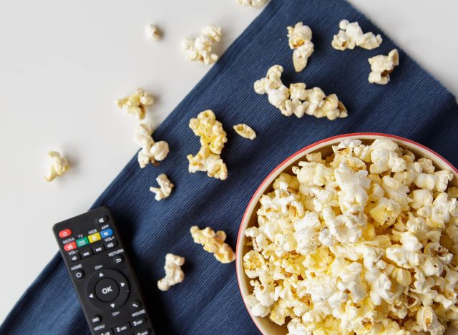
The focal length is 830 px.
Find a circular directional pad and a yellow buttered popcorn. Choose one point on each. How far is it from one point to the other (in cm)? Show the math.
Circular directional pad: pixel (107, 290), depth ≈ 52.1 cm
Yellow buttered popcorn: pixel (213, 243), depth ≈ 52.0 cm
Offset in the image plane ≈ 7.3 cm
Depth offset = 52.1 − 52.0 = 0.1 cm
Total distance = √(offset in the image plane² + depth offset²) = √(7.3² + 0.1²) = 7.3 cm
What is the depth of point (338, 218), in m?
0.440
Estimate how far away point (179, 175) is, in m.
0.527
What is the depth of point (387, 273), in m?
0.438
